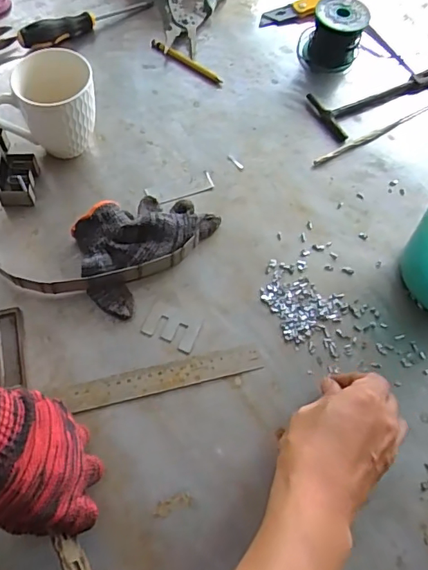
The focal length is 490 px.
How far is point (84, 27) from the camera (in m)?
0.666
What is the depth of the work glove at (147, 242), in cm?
52.1
